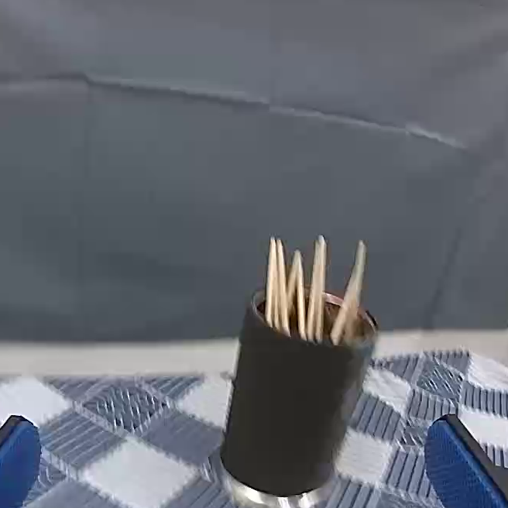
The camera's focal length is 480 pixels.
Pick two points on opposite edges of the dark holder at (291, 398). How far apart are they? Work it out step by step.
Real size: about 9.4 cm
Edge pixels: (232, 393), (350, 415)
Size in the image = sqrt((350 - 232)^2 + (415 - 393)^2) = 120 px
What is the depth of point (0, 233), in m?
0.48
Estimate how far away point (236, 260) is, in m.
0.59
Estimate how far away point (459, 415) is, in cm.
54.2
